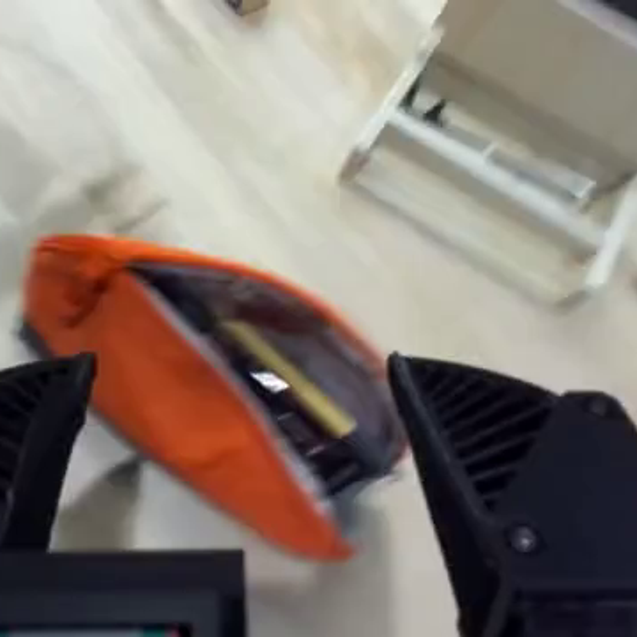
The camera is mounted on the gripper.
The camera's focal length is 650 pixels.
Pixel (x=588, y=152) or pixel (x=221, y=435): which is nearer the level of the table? pixel (x=588, y=152)
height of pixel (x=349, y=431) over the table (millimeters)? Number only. 46
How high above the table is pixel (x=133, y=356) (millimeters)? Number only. 64
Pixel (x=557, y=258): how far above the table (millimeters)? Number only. 16
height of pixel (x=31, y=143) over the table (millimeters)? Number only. 0
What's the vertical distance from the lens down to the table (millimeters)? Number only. 389
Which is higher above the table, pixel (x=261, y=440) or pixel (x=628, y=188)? pixel (x=261, y=440)
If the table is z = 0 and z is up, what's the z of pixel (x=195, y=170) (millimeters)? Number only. 0
